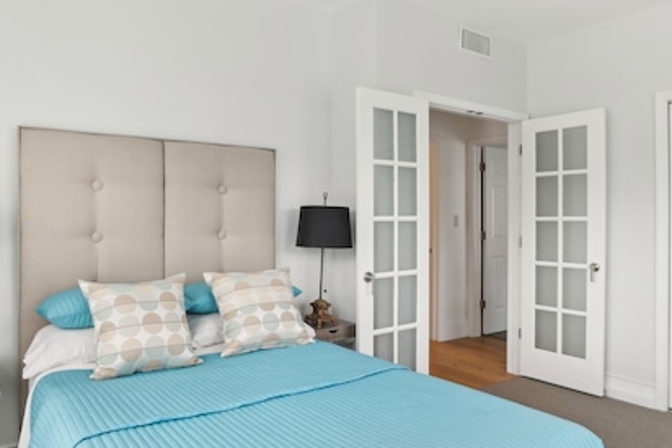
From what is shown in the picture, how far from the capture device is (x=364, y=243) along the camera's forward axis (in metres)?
3.31

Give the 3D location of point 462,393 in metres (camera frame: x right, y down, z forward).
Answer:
(0.49, 0.67, 2.15)

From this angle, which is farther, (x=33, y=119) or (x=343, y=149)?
(x=343, y=149)

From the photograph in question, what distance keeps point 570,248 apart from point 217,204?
2769mm

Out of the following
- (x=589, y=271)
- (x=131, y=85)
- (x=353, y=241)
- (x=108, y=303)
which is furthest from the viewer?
(x=589, y=271)

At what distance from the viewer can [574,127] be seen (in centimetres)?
423

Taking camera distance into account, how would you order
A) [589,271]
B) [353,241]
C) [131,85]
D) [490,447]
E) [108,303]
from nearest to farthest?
[490,447] → [108,303] → [131,85] → [353,241] → [589,271]

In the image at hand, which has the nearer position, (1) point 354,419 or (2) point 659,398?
(1) point 354,419

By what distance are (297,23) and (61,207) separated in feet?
6.71

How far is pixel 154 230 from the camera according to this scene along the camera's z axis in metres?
2.86

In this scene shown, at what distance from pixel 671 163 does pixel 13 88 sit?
13.4 ft

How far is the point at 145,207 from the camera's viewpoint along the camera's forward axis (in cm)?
282

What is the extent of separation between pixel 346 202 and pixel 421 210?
51 centimetres

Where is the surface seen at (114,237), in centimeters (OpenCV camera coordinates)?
(-118, 7, 271)

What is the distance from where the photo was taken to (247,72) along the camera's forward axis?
11.1 feet

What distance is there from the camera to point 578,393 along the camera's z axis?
4.17 meters

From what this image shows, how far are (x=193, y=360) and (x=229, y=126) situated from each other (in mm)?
1542

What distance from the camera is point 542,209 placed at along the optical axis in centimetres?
445

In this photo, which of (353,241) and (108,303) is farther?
(353,241)

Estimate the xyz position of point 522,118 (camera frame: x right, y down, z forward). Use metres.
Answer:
(1.50, -0.86, 4.50)

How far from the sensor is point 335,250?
3.71 meters

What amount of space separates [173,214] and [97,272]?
1.74ft

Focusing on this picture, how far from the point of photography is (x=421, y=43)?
3.73 meters
